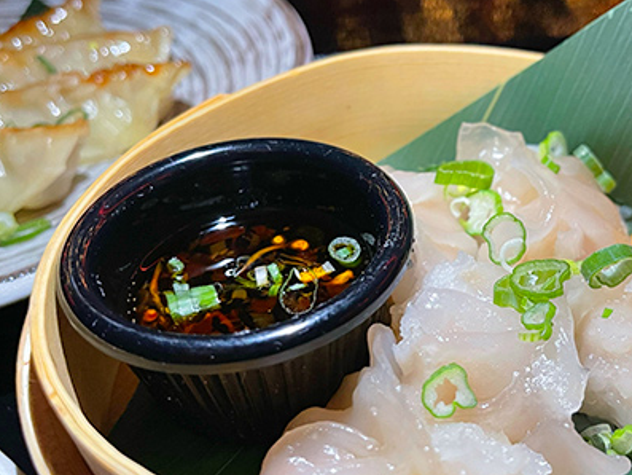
How far does the dipping sauce at (245, 274) lie from the point of view of this shot? Tell me briefly. Looks like 25.7 cm.
Quick question, how long is the dipping sauce at (245, 274)? Tell me briefly. 4.9 cm end to end.
